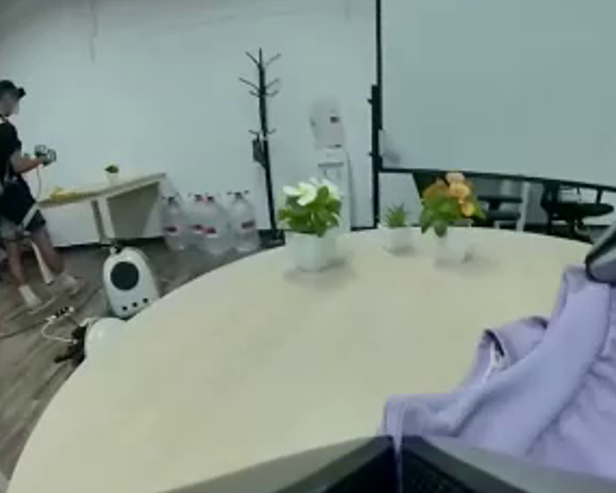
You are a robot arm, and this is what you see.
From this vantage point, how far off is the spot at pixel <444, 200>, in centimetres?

49.7 centimetres

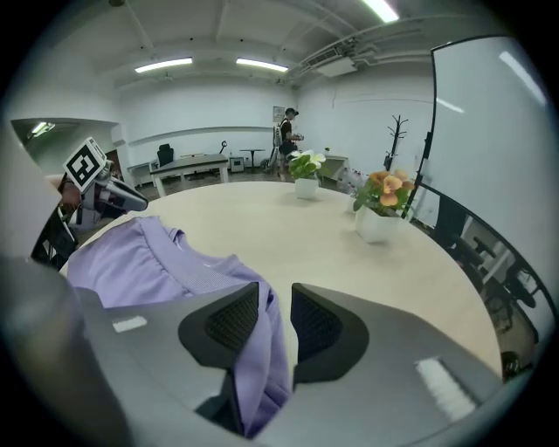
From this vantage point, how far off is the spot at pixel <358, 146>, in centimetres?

243.8 centimetres

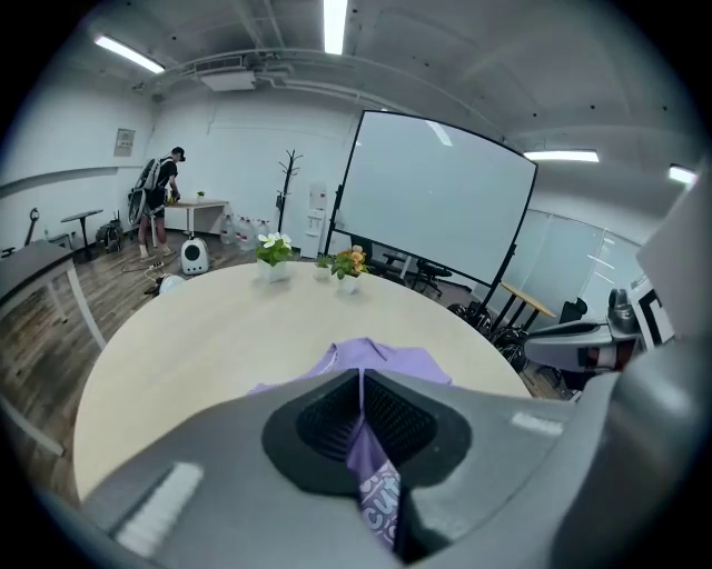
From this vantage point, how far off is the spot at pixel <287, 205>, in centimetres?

255.7 centimetres

